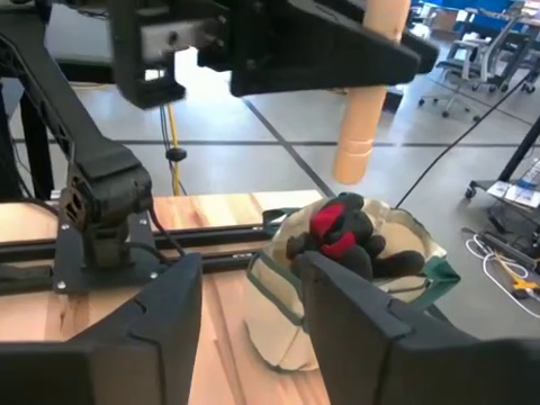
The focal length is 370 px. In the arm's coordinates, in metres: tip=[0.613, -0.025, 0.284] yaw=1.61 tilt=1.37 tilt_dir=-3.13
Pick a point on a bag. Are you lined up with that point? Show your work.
Bag: at (273, 314)
Going straight down, the gripper lands: below the image
Offset right in the image ≈ 0.072 m
Offset up in the image ≈ 0.168 m
Image right, in the arm's axes = (cos(yaw), sin(yaw)) = (cos(1.61), sin(1.61)) = (-0.039, 0.999)
Image up, in the arm's axes = (-sin(yaw), cos(yaw)) = (-0.999, -0.039)
Move = offset right × image right + offset up × image up = 0.072 × (-0.039, 0.999) + 0.168 × (-0.999, -0.039) = (-0.171, 0.065) m
Target = tip + move = (0.613, -0.025) + (-0.171, 0.065) = (0.442, 0.040) m
Length of the move = √((-0.171)² + 0.065²) = 0.183 m
Lined up (within 0.02 m)? 0.183 ≥ 0.02, so no
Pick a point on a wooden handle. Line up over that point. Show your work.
Wooden handle: at (351, 155)
Going straight down, the gripper lands: below the image
Offset right in the image ≈ 0.056 m
Offset up in the image ≈ 0.088 m
Image right, in the arm's axes = (cos(yaw), sin(yaw)) = (cos(1.61), sin(1.61)) = (-0.039, 0.999)
Image up, in the arm's axes = (-sin(yaw), cos(yaw)) = (-0.999, -0.039)
Move = offset right × image right + offset up × image up = 0.056 × (-0.039, 0.999) + 0.088 × (-0.999, -0.039) = (-0.090, 0.053) m
Target = tip + move = (0.613, -0.025) + (-0.090, 0.053) = (0.523, 0.028) m
Length of the move = √((-0.090)² + 0.053²) = 0.104 m
Lined up to begin with (within 0.02 m)? 0.104 ≥ 0.02, so no
